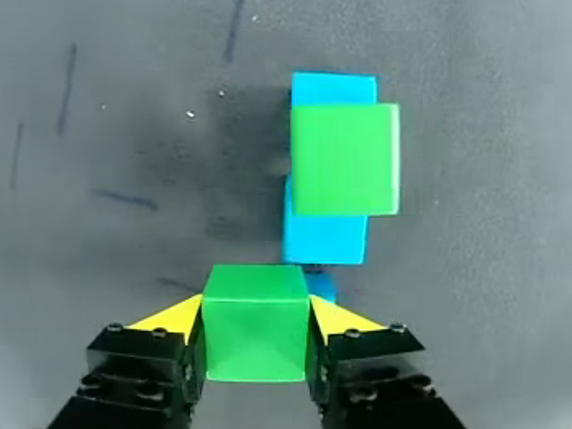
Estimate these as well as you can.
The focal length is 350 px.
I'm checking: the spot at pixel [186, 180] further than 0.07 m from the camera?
Yes.
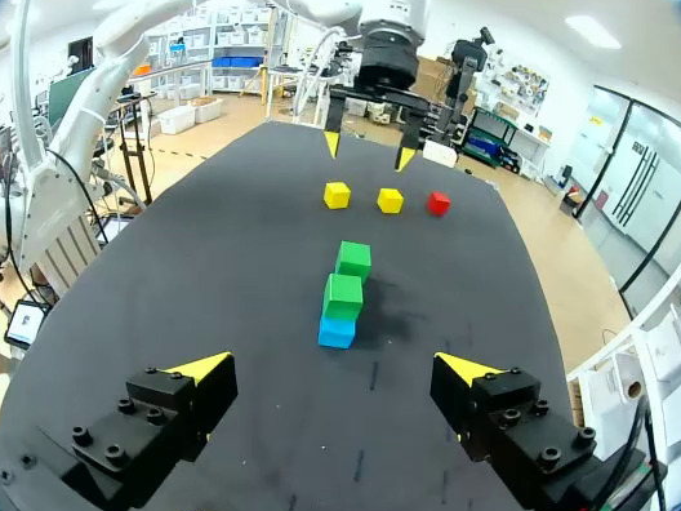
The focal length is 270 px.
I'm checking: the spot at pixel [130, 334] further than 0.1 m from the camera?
Yes.
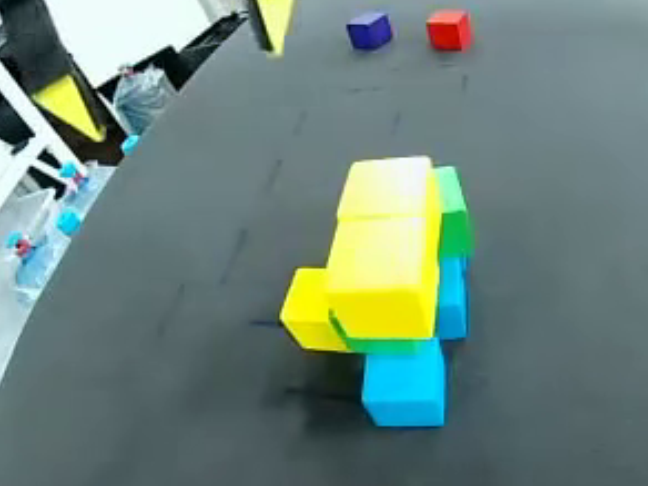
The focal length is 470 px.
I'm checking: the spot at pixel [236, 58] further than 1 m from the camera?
No.
